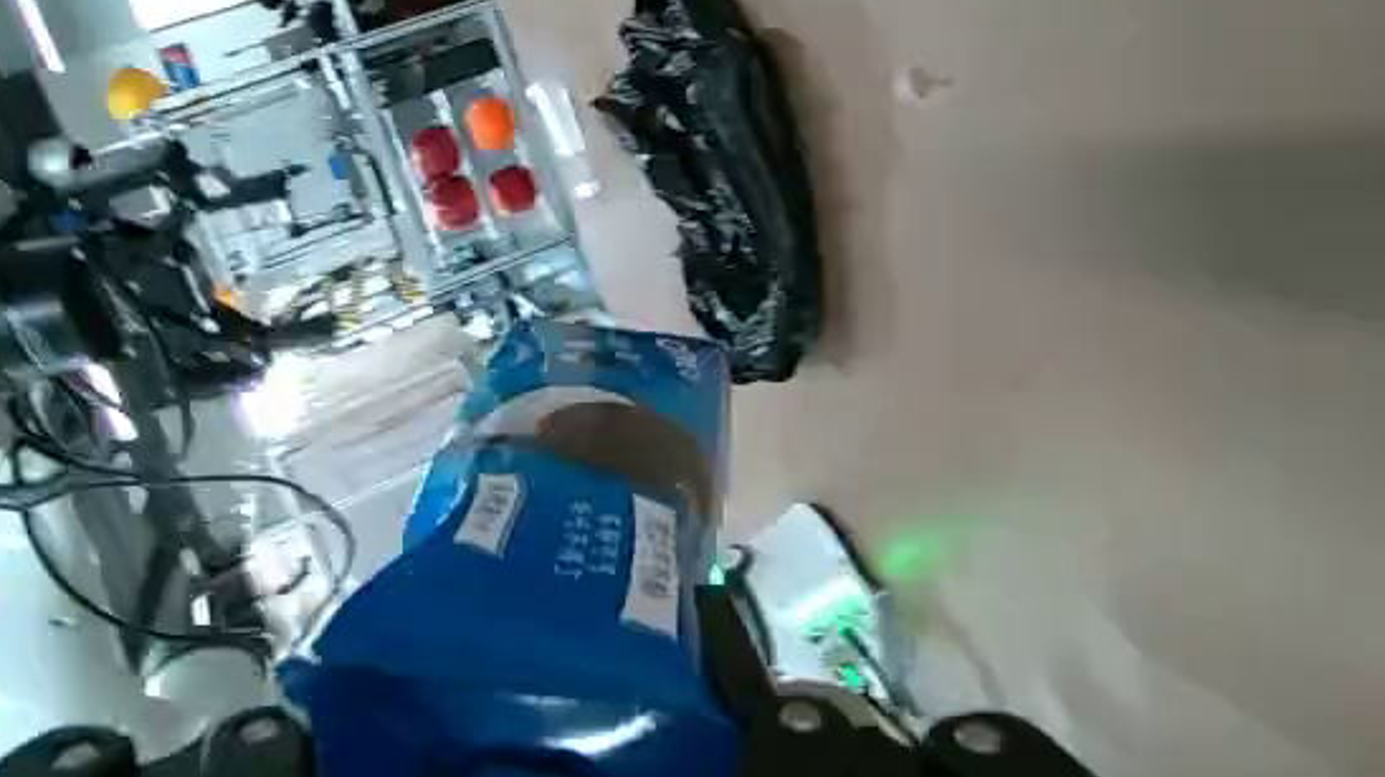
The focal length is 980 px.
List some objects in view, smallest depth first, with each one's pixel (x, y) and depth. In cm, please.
- white electronic device: [824, 621]; 101.1 cm
- orange ball: [489, 120]; 138.2 cm
- red ball: [512, 188]; 138.4 cm
- red ball: [434, 153]; 141.9 cm

